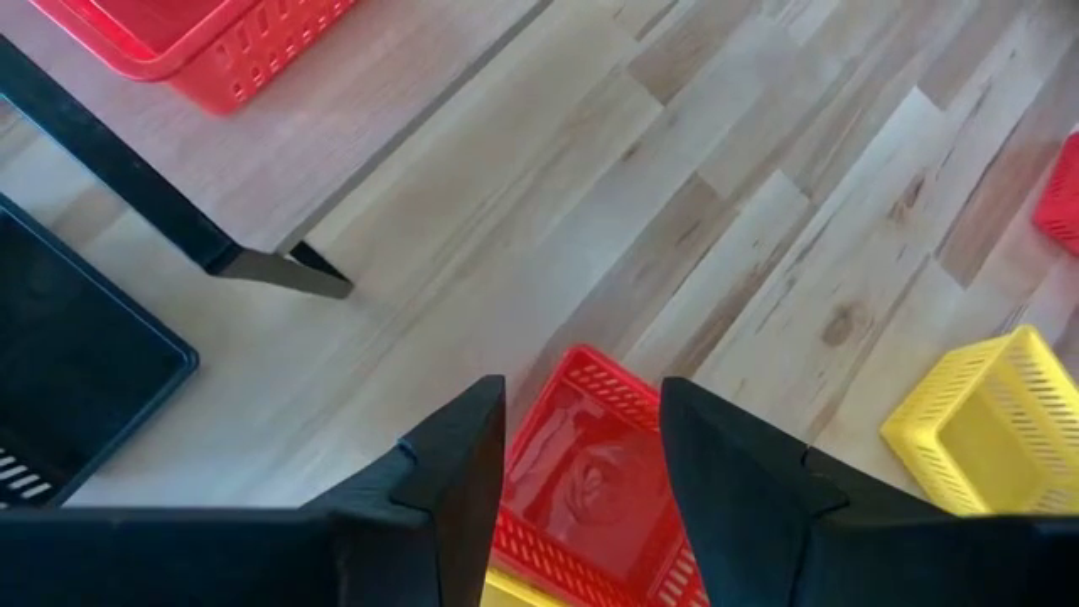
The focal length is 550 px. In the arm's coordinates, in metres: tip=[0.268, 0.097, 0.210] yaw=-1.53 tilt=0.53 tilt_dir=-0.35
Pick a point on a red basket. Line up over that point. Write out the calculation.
Red basket: pixel (580, 489)
Where the gripper would land: (480, 392)
Offset right in the image ≈ 0.062 m
Offset up in the image ≈ -0.059 m
Image right, in the arm's axes = (cos(yaw), sin(yaw)) = (cos(-1.53), sin(-1.53)) = (0.041, -0.999)
Image up, in the arm's axes = (-sin(yaw), cos(yaw)) = (0.999, 0.041)
Move = offset right · image right + offset up · image up = 0.062 · (0.041, -0.999) + (-0.059) · (0.999, 0.041) = (-0.056, -0.064) m
New position = tip + move = (0.268, 0.097) + (-0.056, -0.064) = (0.212, 0.033) m
Length of the move = √((-0.056)² + (-0.064)²) = 0.085 m
Lined up to begin with (within 0.02 m)? 0.085 ≥ 0.02, so no
